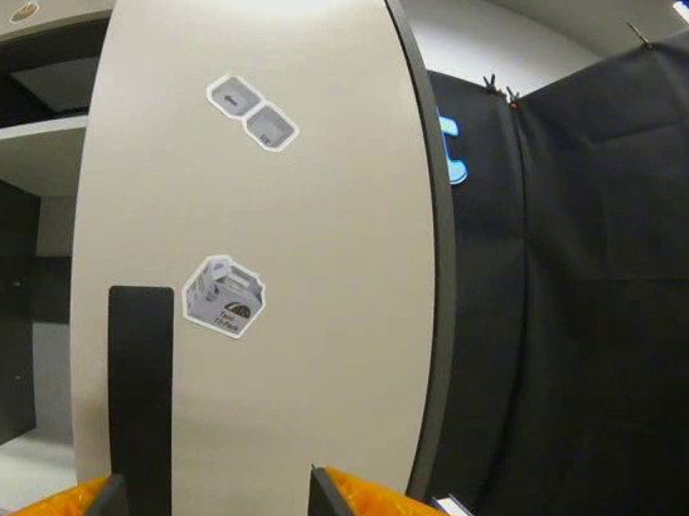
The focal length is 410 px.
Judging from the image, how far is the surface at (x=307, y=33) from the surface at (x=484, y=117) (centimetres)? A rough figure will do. 98
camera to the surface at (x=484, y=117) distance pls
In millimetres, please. 1146
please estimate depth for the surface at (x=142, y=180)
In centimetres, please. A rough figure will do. 27
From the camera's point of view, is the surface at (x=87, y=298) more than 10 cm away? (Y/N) Y.
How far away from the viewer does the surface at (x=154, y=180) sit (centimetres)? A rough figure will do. 27
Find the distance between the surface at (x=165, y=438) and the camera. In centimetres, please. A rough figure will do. 24
